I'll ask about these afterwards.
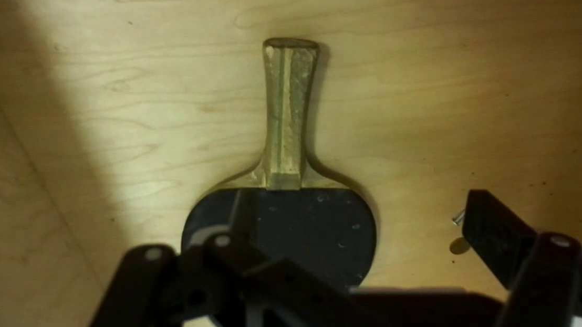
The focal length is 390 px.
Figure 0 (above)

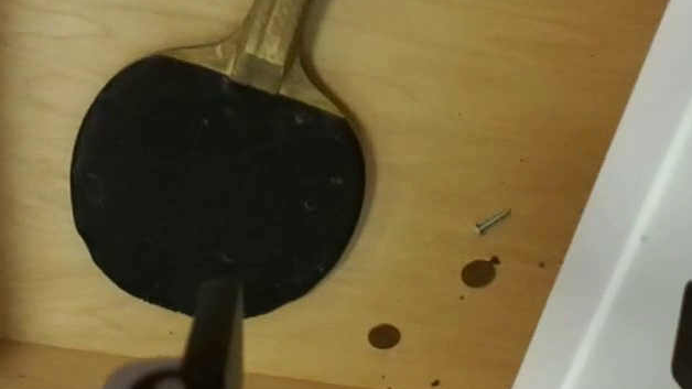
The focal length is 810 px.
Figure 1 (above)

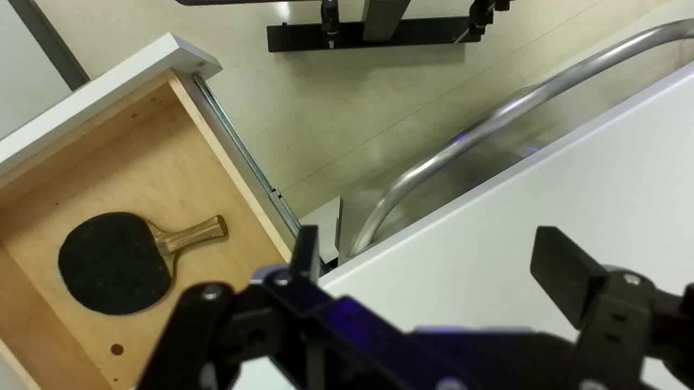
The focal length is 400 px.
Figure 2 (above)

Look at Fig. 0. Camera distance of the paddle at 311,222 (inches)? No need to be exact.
About 11 inches

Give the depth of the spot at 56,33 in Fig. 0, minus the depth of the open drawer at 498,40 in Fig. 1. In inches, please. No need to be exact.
-7 inches

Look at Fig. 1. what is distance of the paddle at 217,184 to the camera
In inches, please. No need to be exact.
About 16 inches

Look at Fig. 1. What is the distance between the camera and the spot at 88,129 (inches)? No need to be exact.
About 16 inches

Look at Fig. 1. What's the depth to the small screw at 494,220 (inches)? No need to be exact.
About 18 inches

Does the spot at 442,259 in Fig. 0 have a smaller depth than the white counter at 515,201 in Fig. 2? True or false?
True

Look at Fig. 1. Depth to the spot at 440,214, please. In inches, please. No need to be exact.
About 18 inches

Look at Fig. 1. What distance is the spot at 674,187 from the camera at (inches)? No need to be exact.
About 10 inches

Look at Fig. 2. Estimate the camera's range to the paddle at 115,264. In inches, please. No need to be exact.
About 23 inches

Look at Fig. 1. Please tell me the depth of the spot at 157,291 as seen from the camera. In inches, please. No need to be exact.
About 18 inches

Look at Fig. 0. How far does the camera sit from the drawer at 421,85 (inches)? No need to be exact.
About 10 inches

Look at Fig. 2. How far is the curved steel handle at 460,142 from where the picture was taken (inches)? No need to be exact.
About 20 inches

